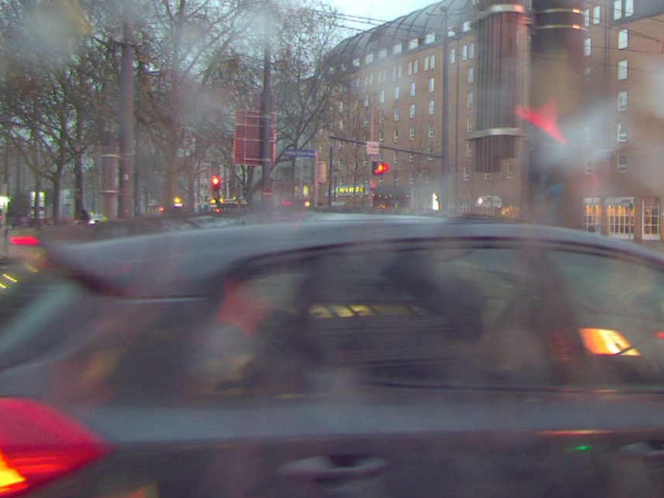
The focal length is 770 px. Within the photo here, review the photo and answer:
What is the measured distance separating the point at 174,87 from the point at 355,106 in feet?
45.1

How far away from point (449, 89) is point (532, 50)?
0.71m

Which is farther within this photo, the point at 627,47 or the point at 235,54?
the point at 627,47

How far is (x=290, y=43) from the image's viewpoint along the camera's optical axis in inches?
1416

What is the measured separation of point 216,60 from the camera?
34.8 metres

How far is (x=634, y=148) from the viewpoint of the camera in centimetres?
6635

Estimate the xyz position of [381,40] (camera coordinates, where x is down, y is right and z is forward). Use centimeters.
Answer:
(-545, 136, 2043)

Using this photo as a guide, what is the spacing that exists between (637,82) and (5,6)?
5368 cm

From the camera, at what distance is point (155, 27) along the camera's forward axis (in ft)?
113

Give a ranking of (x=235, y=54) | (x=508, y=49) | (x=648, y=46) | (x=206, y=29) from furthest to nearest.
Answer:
(x=648, y=46) > (x=235, y=54) > (x=206, y=29) > (x=508, y=49)

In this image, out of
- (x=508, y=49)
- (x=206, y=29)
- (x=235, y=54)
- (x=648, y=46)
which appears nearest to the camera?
(x=508, y=49)

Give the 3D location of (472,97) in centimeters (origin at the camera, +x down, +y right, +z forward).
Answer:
(-115, 112, 591)

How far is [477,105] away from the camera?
5881 mm

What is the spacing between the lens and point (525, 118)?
5.80 meters

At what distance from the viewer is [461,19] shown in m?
5.88

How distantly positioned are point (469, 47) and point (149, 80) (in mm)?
29800

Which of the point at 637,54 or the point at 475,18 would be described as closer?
the point at 475,18

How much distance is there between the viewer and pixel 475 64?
19.3ft

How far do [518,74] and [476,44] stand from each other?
0.41 m

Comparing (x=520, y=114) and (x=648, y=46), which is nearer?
(x=520, y=114)

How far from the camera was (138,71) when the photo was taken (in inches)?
1357

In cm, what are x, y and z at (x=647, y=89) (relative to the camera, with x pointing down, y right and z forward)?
(-1352, 2793, 6478)

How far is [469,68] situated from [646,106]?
215ft
